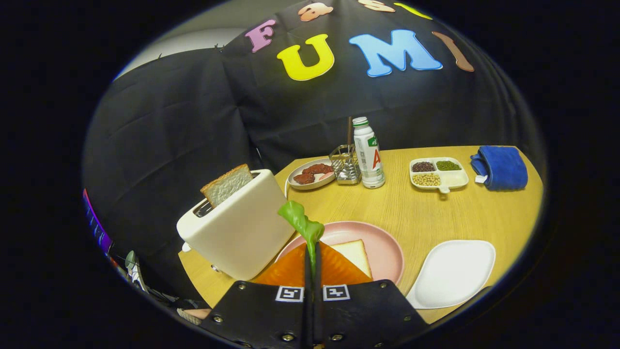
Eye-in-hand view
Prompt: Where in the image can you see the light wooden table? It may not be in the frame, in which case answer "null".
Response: (435, 214)

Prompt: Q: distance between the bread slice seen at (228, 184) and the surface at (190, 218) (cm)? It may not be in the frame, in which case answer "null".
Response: 10.0

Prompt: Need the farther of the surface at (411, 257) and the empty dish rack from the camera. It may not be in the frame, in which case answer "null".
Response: null

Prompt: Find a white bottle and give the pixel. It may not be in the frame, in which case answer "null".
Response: (367, 152)

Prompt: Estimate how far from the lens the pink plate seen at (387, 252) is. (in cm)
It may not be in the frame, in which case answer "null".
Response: 20.5

